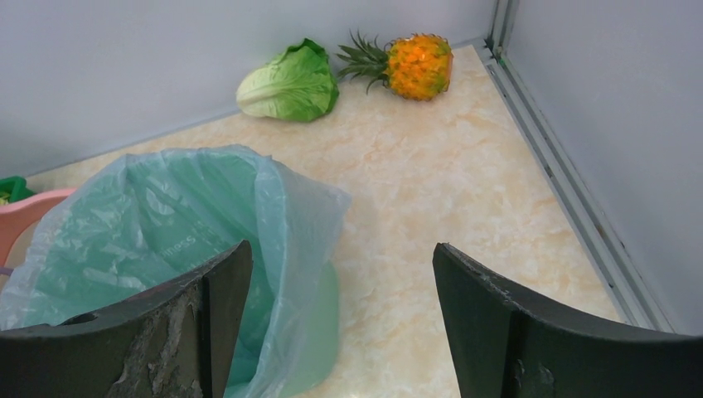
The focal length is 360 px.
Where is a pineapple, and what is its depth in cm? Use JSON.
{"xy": [411, 66], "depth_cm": 55.1}
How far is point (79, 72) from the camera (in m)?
0.573
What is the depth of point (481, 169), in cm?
54.7
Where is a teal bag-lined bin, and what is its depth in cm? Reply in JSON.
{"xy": [174, 203], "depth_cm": 35.3}
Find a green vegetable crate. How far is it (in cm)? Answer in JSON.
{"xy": [16, 188], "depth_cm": 62.5}
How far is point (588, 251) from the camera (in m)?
0.478
